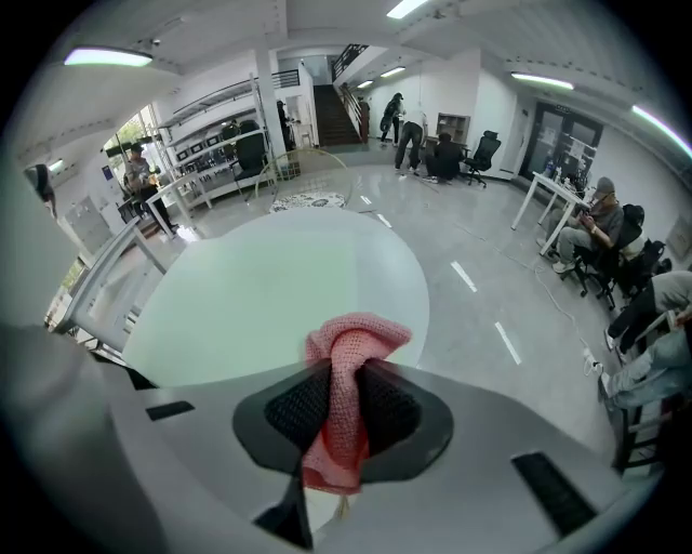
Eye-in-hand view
Input: What's farther from the viewpoint: point (325, 148) or point (336, 175)? Answer in a sentence.
Output: Point (325, 148) is the more distant one.
Input: What's farther from the viewpoint: point (320, 177) or point (358, 405)? Answer in a sentence.
Output: Point (320, 177) is the more distant one.
Input: What's farther from the viewpoint: point (332, 429) or point (465, 209)? Answer in a sentence.
Output: Point (465, 209) is the more distant one.
Input: I need to know if point (483, 175) is closer than 1 meter to the camera. Reply YES or NO.
Output: NO
Input: How far do you reckon point (325, 148) is from point (336, 175)? Tell me briefly.
Output: Looks like 1.9 meters.
